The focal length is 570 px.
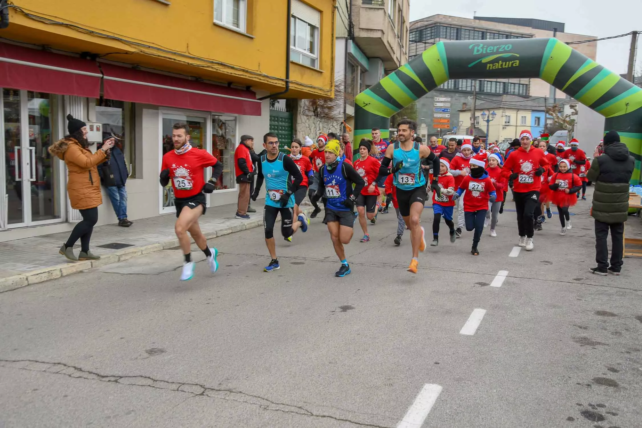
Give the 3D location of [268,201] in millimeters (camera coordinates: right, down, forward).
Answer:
(-722, -169, 7723)

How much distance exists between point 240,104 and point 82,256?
7.60m

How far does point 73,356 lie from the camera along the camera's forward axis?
448 cm

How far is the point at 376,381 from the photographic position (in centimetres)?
393

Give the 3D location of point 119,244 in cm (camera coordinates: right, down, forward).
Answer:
(-330, 50, 926)

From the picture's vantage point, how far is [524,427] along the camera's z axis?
129 inches

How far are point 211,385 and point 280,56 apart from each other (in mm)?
12646

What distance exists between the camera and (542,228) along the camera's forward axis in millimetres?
12344

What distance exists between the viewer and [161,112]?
12.8 metres

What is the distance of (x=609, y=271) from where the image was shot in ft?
25.3

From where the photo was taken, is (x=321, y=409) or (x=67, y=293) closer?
(x=321, y=409)

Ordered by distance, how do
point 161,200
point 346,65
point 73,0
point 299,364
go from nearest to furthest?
1. point 299,364
2. point 73,0
3. point 161,200
4. point 346,65

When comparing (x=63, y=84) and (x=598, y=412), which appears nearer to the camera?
(x=598, y=412)

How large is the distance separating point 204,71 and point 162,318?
27.4 feet

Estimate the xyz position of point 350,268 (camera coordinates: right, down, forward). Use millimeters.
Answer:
(418, 767, 7938)

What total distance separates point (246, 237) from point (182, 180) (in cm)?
400

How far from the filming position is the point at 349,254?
9.02 meters

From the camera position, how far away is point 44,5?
8500 millimetres

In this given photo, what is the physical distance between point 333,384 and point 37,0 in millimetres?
7567

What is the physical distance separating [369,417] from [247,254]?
19.4 ft

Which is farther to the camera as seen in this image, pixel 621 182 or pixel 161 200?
pixel 161 200

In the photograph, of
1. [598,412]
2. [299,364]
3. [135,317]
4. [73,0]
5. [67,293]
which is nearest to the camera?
[598,412]

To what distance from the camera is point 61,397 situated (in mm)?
3695
